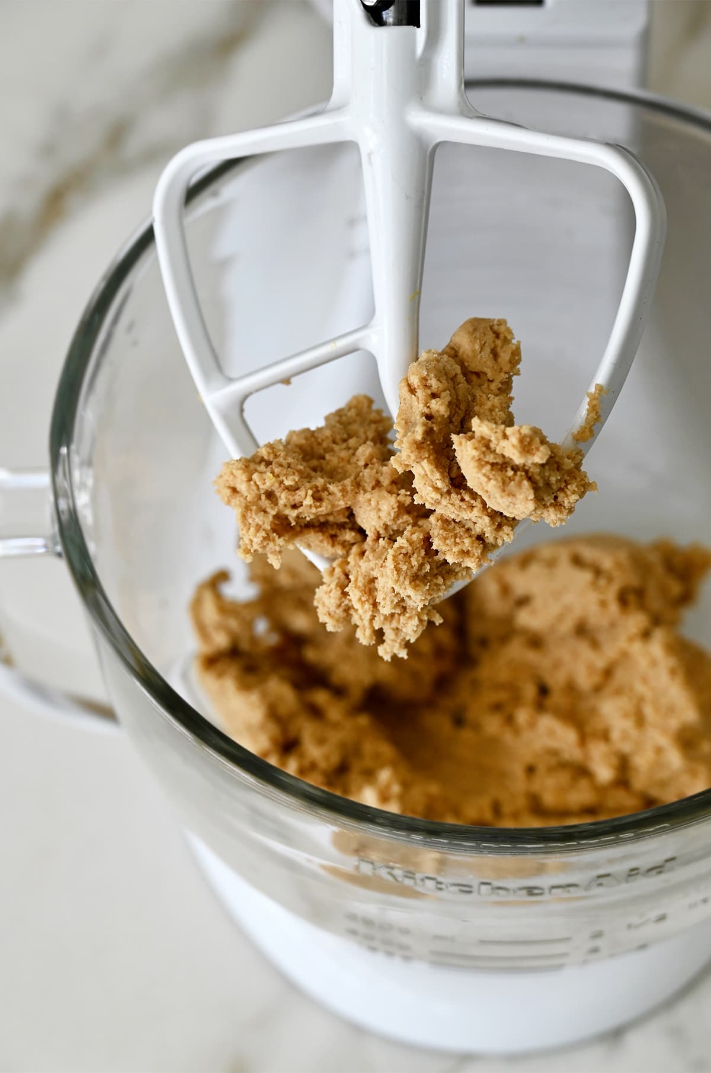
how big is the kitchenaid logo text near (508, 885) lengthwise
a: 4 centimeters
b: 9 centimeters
b: 9 centimeters

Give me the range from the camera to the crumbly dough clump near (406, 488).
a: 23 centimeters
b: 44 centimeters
b: 44 centimeters

